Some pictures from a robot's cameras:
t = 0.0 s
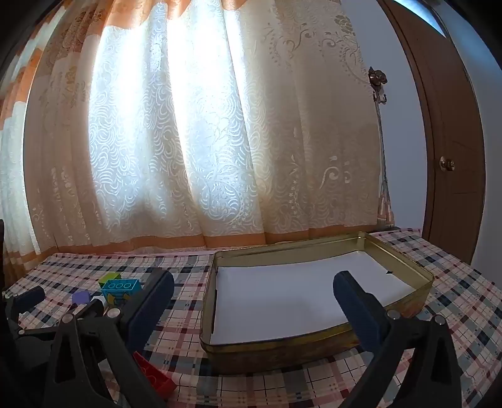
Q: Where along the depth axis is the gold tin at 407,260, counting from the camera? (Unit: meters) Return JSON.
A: {"estimate_m": 0.213}
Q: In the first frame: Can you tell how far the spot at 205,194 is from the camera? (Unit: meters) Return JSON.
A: {"estimate_m": 0.407}
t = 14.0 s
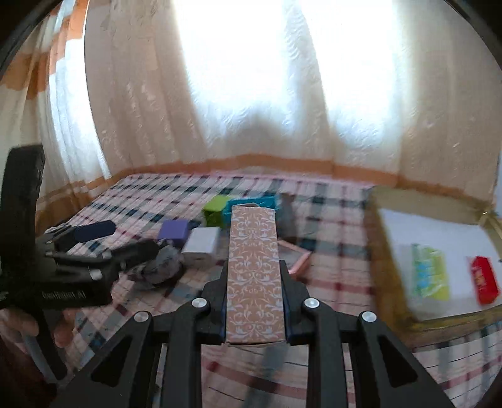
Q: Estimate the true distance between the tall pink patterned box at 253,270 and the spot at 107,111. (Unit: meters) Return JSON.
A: {"estimate_m": 0.662}
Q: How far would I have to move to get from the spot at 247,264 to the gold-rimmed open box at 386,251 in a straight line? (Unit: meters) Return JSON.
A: {"estimate_m": 0.129}
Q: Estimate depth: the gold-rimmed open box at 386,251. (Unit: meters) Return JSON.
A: {"estimate_m": 0.139}
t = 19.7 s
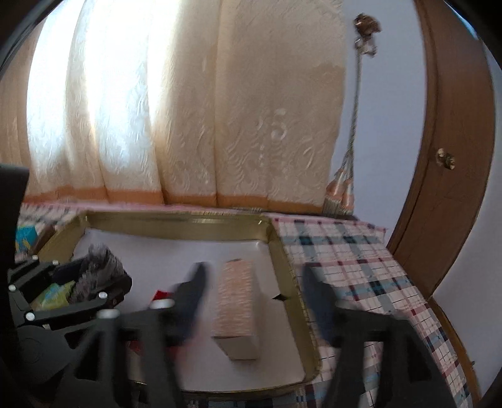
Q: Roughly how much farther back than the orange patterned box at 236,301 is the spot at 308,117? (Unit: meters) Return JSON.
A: {"estimate_m": 0.143}
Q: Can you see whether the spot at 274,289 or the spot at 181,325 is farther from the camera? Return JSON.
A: {"estimate": "spot at 274,289"}
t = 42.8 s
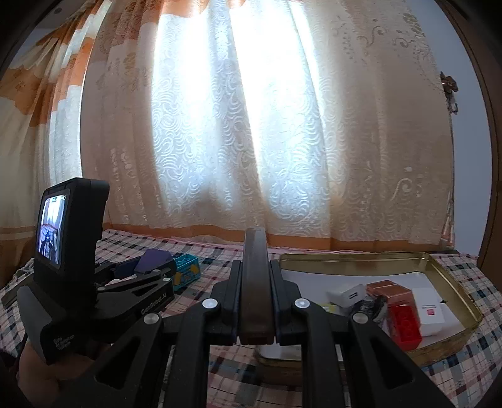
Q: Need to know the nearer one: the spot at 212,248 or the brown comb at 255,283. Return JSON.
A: {"estimate": "brown comb at 255,283"}
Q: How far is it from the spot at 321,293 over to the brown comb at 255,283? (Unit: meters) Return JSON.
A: {"estimate_m": 0.214}
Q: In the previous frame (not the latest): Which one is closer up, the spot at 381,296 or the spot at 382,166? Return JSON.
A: {"estimate": "spot at 381,296"}
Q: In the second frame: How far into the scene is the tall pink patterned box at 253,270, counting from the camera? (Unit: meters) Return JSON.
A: {"estimate_m": 0.089}
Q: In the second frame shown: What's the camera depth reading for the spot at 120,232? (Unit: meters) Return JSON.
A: {"estimate_m": 0.283}
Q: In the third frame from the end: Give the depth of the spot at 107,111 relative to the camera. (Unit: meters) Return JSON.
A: {"estimate_m": 0.407}
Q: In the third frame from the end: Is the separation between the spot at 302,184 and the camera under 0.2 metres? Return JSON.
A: {"estimate": false}
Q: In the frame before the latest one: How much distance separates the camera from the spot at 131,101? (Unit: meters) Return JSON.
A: {"estimate_m": 0.226}
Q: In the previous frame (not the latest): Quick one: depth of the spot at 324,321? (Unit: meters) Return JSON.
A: {"estimate_m": 0.077}
